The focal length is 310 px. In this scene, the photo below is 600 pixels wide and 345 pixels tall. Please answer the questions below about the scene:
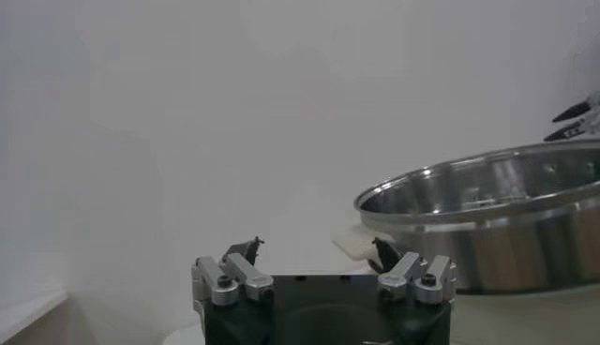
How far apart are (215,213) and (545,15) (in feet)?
3.019

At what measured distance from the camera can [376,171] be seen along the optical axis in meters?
0.725

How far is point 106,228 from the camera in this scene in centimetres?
66.1

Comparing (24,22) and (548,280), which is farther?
(24,22)

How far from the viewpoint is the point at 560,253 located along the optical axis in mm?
220

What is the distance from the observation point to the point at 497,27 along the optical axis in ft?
2.400

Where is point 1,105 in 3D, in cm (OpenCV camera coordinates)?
(-59.3, -13.5, 60.5)

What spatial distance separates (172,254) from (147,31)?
1.565 feet

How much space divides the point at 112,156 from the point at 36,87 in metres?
0.192

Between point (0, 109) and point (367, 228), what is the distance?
2.441ft

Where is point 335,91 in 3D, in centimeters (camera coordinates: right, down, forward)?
(7.6, -18.6, 69.6)

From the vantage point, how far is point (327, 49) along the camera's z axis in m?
0.684

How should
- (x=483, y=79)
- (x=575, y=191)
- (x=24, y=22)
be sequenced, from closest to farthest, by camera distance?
1. (x=575, y=191)
2. (x=24, y=22)
3. (x=483, y=79)

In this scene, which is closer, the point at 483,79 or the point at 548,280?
the point at 548,280

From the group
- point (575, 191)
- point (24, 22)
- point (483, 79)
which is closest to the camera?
point (575, 191)

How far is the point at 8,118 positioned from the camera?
60.9 centimetres

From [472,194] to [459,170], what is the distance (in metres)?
0.041

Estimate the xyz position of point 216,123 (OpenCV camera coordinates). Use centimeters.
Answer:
(-18.6, -10.9, 66.9)

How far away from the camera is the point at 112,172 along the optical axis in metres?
0.650

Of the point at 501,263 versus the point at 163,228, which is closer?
the point at 501,263

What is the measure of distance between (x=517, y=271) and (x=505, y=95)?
67.1 cm

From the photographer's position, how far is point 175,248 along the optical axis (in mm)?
686

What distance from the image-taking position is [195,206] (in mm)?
682
